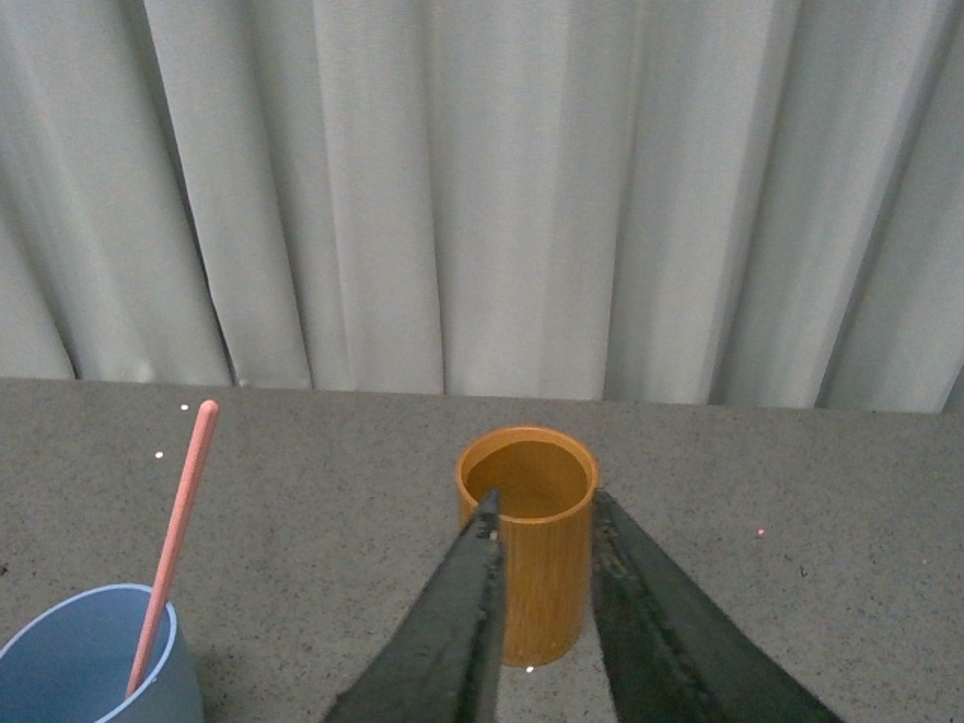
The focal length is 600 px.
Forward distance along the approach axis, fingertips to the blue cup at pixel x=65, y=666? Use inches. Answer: 4.1 in.
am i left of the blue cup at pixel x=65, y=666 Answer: Nope.
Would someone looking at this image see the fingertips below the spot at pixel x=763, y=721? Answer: Nope.
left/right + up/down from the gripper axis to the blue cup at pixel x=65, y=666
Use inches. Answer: Left: 8.5 in, then down: 8.1 in.
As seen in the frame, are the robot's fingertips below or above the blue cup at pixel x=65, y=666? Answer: Above.
